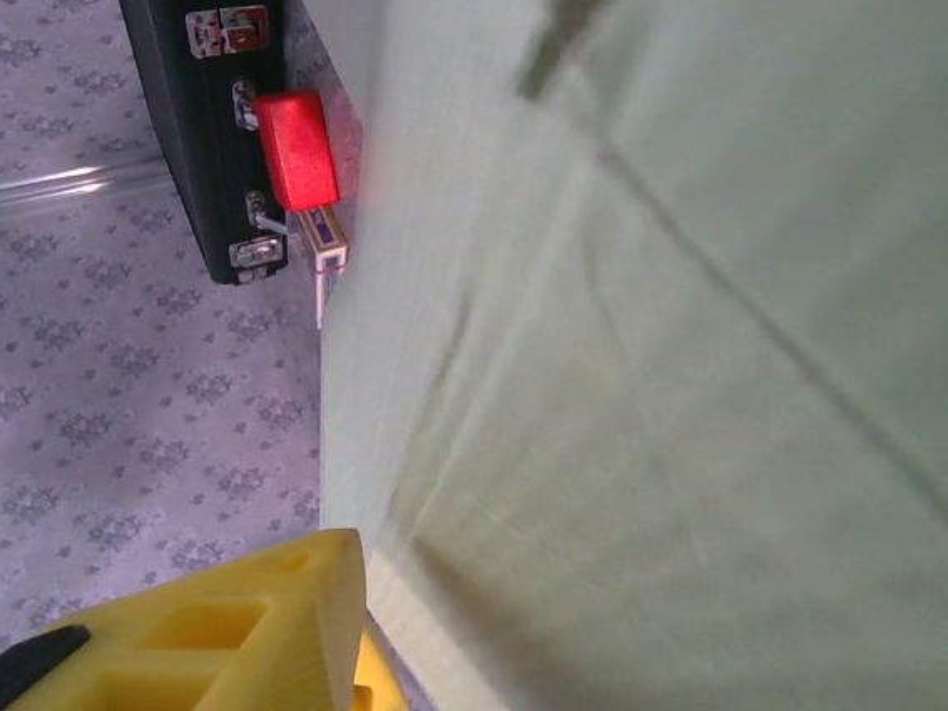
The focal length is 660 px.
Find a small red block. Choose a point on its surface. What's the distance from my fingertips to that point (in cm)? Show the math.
Where the fingertips would meet: pixel (489, 557), depth ≈ 9.3 cm
Small red block: pixel (291, 116), depth ≈ 34.3 cm
Forward = object depth − fingertip depth = 34.3 − 9.3 = 25.0 cm
Right of the fingertips ≈ -10.1 cm
Down from the fingertips ≈ -13.8 cm
Distance = √(forward² + right² + down²) = √(25.0² + (-10.1)² + (-13.8)²) = 30.3 cm
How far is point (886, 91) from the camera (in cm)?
9.6
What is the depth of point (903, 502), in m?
0.10
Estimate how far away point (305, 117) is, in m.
0.35
